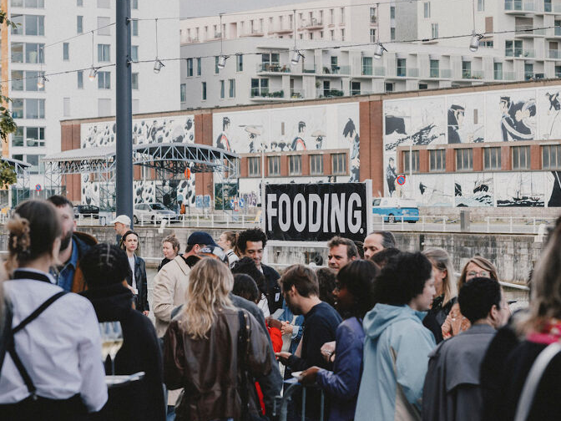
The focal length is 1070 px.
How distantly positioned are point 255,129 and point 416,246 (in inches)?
1061

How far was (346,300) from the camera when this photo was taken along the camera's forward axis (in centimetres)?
634

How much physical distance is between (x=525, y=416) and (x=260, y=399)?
11.7ft

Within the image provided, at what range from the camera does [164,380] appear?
20.3ft

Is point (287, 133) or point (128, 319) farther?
point (287, 133)

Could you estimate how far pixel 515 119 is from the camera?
187ft

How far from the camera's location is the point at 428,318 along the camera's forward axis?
6726 millimetres

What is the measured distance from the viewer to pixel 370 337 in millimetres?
5508

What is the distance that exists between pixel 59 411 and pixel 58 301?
0.46 meters

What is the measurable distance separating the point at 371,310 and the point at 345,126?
59508 mm

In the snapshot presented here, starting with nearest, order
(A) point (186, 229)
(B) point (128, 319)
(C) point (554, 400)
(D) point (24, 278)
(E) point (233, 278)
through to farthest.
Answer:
(C) point (554, 400) → (D) point (24, 278) → (B) point (128, 319) → (E) point (233, 278) → (A) point (186, 229)

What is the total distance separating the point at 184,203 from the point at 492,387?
69.1 meters

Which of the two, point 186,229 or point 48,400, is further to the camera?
point 186,229

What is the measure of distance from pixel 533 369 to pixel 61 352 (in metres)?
2.07

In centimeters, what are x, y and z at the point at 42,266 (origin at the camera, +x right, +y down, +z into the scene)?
(-98, 23, 443)

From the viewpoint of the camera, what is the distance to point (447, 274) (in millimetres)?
7239

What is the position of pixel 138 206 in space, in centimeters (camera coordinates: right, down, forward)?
(-935, -26, 7098)

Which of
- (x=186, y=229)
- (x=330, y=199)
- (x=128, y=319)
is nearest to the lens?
(x=128, y=319)

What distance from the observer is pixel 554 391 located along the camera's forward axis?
2979mm

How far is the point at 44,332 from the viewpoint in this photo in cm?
431

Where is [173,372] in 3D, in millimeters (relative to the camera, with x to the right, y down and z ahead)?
(-605, 916, 6089)

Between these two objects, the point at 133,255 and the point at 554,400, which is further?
the point at 133,255

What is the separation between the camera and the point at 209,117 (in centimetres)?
7315
